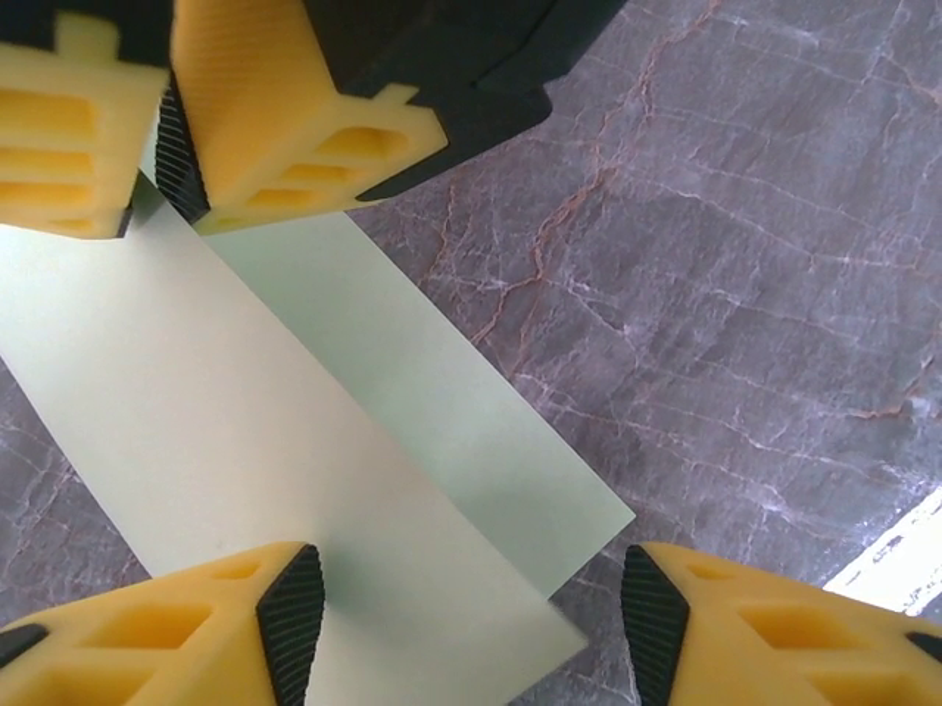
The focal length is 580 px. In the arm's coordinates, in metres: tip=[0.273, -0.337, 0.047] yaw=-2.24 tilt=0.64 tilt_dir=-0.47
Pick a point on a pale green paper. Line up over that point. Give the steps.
Pale green paper: pixel (502, 464)
Where the gripper would land: (471, 568)
Error right in the picture ≈ 0.002 m
Error up in the picture ≈ 0.015 m
Picture right, in the arm's axes = (cos(yaw), sin(yaw)) = (cos(-2.24), sin(-2.24)) = (-0.620, -0.784)
Picture up, in the arm's axes = (-sin(yaw), cos(yaw)) = (0.784, -0.620)
Move = error right · picture right + error up · picture up = 0.002 · (-0.620, -0.784) + 0.015 · (0.784, -0.620) = (0.011, -0.011) m
Goal = tip + move = (0.273, -0.337) + (0.011, -0.011) = (0.284, -0.348) m
Distance to move = √(0.011² + (-0.011)²) = 0.016 m
Lined up already (within 0.02 m)? 0.016 < 0.02, so yes
